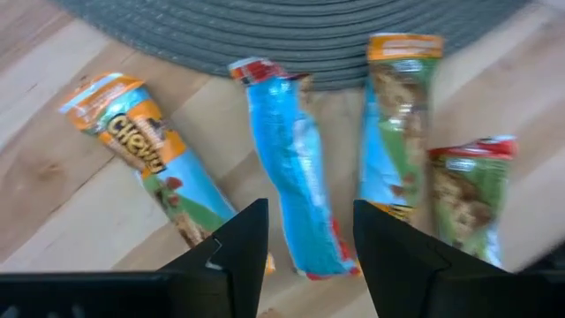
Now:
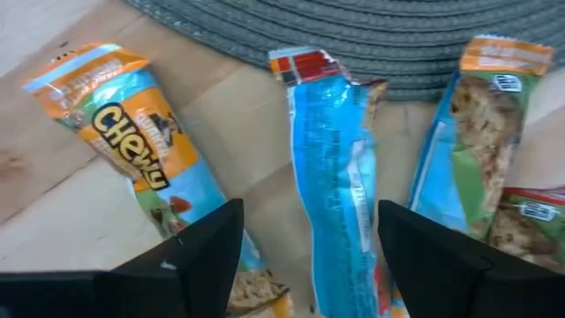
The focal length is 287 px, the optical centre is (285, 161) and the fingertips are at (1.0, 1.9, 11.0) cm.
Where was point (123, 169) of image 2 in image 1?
[131, 162]
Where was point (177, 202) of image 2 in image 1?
[172, 181]
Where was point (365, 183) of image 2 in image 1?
[310, 153]
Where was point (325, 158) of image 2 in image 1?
[276, 135]
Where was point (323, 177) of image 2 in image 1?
[277, 150]
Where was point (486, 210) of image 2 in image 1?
[411, 165]
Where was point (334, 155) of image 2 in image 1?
[282, 133]
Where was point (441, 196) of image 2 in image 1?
[377, 159]
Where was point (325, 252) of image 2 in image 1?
[290, 209]
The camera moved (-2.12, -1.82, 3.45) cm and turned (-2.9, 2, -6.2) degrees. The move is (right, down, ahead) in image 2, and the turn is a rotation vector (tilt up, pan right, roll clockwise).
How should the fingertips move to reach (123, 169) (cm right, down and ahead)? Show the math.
In image 1: (131, 162)
Lens distortion: small
Corrected for the turn = (131, 162) rotated by (2.9, -2, 6.2) degrees = (119, 130)
Shift in y = 130 - 169 = -39 px
Pixels from centre = 130 - 161 = -31 px
Depth = (focal length * move down - pixels from centre * move ahead) / shift = (287 * (-1.82) - (-31) * 3.45) / (-39) = (-522.34 - (-106.95)) / (-39) = -415.39 / (-39) = 10.7 cm
Right of the camera = (x - centre x) * depth / focal length = (123 - 285) * 10.7 / 287 = -6.0 cm
Down from the camera = (y - centre y) * depth / focal length = (169 - 161) * 10.7 / 287 = 0.3 cm
Offset = (right, down, depth) - fingertips = (-6.0, 0.3, 10.7) - (1.0, 1.9, 11.0) = (-7.0, -1.6, -0.3) cm
Between the fingers? no
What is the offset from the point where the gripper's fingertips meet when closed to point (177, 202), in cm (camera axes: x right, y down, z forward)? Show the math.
In image 1: (172, 181)
Lens distortion: small
Corrected for the turn = (172, 181) rotated by (2.9, -2, 6.2) degrees = (160, 154)
Shift in y = 154 - 202 = -48 px
Pixels from centre = 154 - 161 = -7 px
Depth = (focal length * move down - pixels from centre * move ahead) / shift = (287 * (-1.82) - (-7) * 3.45) / (-48) = (-522.34 - (-24.15)) / (-48) = -498.19 / (-48) = 10.4 cm
Right of the camera = (x - centre x) * depth / focal length = (177 - 285) * 10.4 / 287 = -3.9 cm
Down from the camera = (y - centre y) * depth / focal length = (202 - 161) * 10.4 / 287 = 1.5 cm
Offset = (right, down, depth) - fingertips = (-3.9, 1.5, 10.4) - (1.0, 1.9, 11.0) = (-4.9, -0.4, -0.6) cm
Between the fingers? maybe
